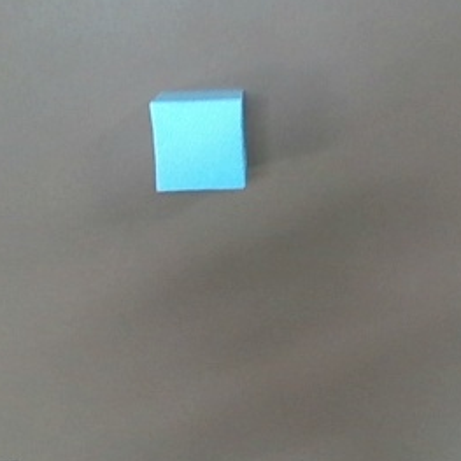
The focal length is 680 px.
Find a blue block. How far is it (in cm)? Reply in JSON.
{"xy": [197, 123], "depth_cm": 44.1}
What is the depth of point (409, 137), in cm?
50.9
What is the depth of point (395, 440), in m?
0.586
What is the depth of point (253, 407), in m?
0.571
